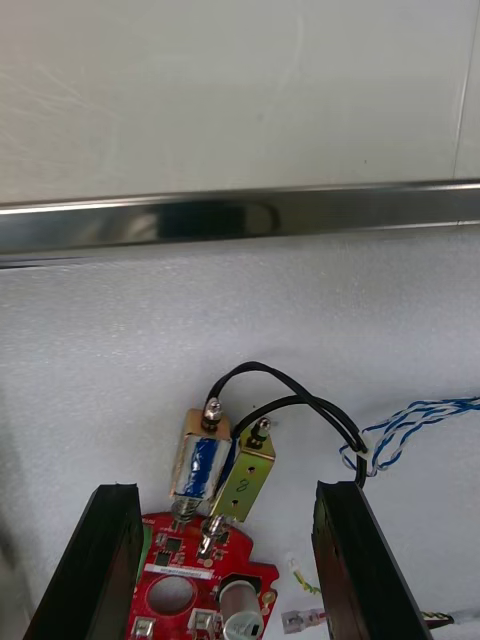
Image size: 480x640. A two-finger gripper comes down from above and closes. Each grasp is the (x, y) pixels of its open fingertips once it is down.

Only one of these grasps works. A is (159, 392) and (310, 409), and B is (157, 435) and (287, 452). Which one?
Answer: B

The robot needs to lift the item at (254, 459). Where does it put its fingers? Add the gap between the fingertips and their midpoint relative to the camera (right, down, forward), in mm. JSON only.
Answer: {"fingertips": [[145, 450], [287, 473]], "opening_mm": 55, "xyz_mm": [-4, 56, 144]}

